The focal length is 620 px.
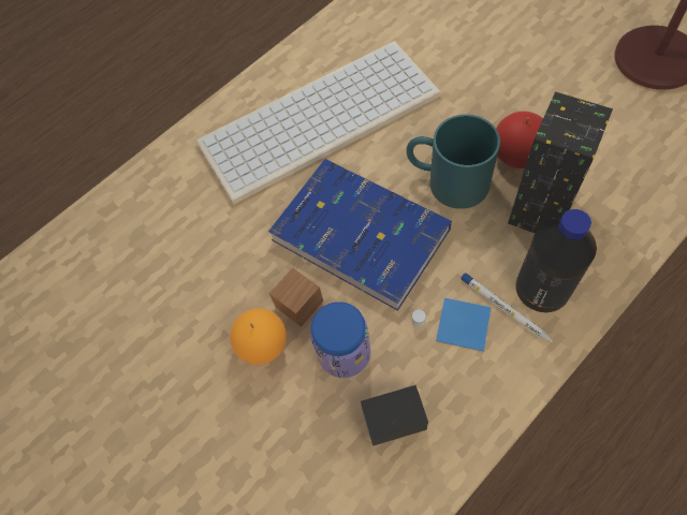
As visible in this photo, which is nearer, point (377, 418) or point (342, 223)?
point (377, 418)

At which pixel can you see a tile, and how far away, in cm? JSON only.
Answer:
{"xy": [464, 324], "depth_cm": 78.4}

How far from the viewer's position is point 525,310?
78.8cm

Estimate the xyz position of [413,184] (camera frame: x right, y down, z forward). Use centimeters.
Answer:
(10.1, -10.5, 88.8)

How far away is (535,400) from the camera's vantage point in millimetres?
736

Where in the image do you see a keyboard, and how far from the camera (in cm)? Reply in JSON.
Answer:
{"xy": [316, 120], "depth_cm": 93.4}

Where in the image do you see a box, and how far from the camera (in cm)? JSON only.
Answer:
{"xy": [558, 160], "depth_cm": 69.3}

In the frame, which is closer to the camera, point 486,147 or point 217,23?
point 486,147

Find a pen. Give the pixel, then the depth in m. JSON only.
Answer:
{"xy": [505, 307], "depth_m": 0.781}

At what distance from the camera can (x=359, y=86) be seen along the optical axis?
958 millimetres

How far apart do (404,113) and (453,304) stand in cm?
31.8

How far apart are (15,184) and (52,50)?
55.8cm

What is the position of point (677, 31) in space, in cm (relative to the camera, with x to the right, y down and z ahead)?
(51.6, -34.9, 95.6)

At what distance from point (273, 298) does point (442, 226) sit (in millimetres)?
243

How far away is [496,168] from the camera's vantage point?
88.9 cm

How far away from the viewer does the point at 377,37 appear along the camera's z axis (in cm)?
102.6

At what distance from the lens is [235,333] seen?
2.438ft

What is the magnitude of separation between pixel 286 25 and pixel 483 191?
152.5cm

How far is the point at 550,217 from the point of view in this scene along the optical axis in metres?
0.789

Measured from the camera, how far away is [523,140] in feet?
2.713

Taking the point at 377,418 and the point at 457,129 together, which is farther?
the point at 457,129
